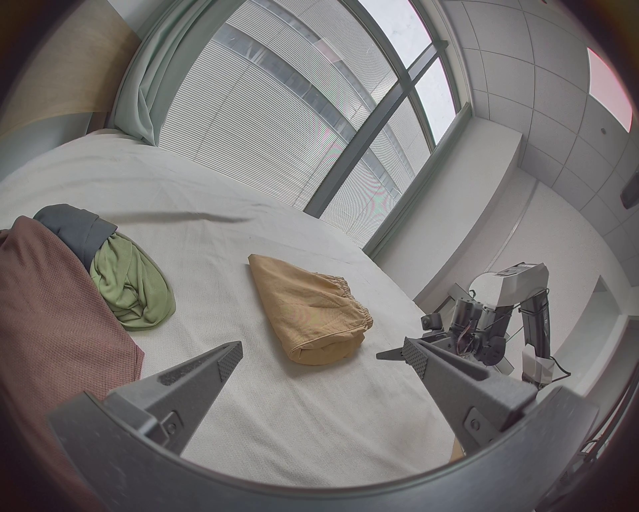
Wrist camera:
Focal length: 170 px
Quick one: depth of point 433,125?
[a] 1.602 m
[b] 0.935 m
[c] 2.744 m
[a]
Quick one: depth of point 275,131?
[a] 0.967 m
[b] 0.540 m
[a]
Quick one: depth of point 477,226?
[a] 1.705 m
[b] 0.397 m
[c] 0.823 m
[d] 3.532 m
[a]
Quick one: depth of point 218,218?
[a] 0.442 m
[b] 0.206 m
[a]
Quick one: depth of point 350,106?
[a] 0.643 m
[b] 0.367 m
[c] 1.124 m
[c]
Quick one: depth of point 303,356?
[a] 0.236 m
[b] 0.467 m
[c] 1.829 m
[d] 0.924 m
[a]
